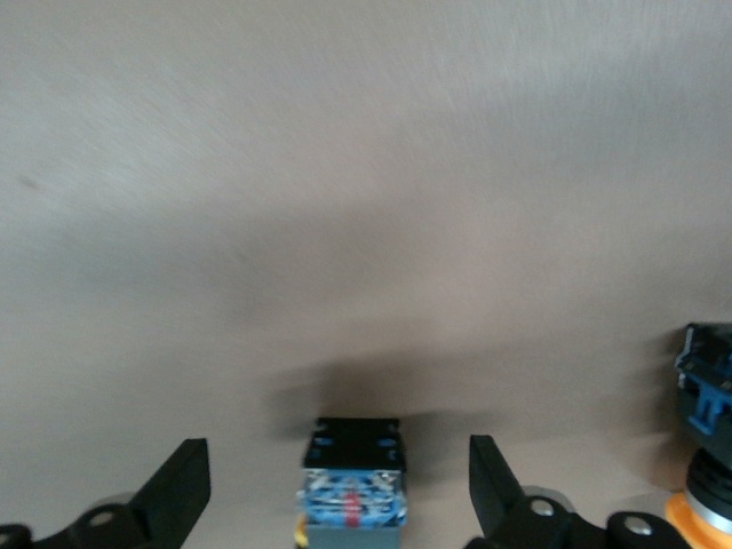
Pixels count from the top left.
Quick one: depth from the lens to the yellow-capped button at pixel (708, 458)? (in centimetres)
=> The depth is 15.2 centimetres.
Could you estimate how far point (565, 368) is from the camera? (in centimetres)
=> About 16.0 centimetres.
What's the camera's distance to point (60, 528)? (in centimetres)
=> Estimated at 19.0 centimetres.
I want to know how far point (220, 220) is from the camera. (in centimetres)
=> Depth: 14.9 centimetres.
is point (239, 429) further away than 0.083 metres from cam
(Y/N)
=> Y
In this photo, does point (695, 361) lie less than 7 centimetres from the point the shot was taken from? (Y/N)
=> N
